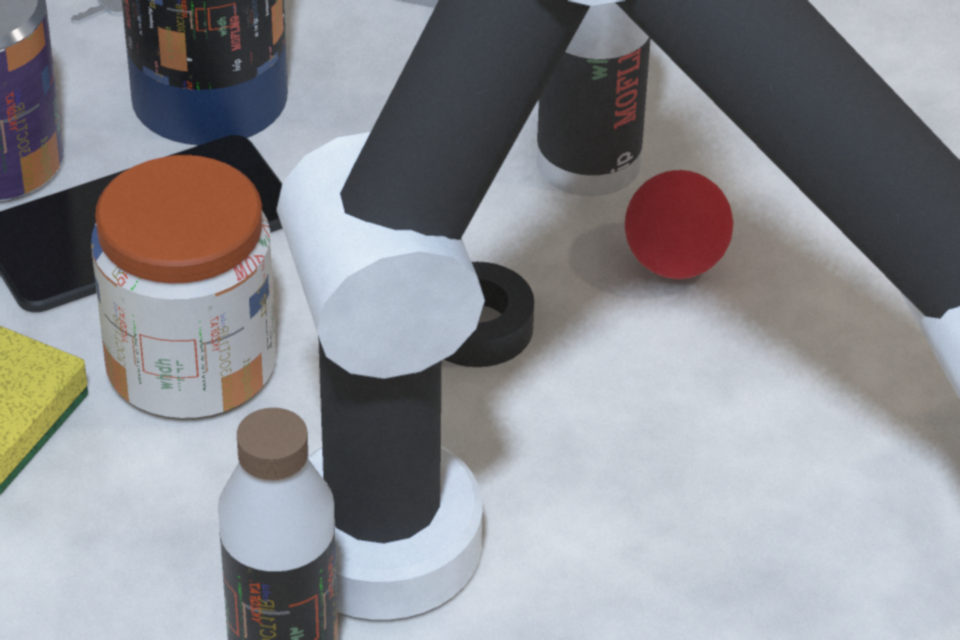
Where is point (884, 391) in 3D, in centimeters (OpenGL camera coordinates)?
(20.4, -3.6, -138.6)

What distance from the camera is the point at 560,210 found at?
58.25 inches

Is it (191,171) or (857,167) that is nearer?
(857,167)

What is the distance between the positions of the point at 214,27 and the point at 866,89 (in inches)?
18.66

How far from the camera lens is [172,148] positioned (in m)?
1.510

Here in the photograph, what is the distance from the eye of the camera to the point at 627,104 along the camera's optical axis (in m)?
1.450

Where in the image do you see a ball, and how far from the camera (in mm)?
(678, 224), 1403 mm

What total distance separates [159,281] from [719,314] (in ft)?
0.998

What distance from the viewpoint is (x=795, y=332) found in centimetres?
141.6

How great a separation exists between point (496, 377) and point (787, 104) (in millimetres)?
348

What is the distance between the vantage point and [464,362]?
1.392 m

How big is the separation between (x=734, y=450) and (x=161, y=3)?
1.264 ft

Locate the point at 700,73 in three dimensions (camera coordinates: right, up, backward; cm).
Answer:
(8.7, 9.7, -108.1)

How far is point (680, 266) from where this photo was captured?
1413 millimetres

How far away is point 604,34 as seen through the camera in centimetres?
141.0

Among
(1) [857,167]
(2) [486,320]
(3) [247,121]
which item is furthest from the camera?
(3) [247,121]

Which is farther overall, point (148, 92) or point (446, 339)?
point (148, 92)

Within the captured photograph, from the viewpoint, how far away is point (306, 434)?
1.155 metres
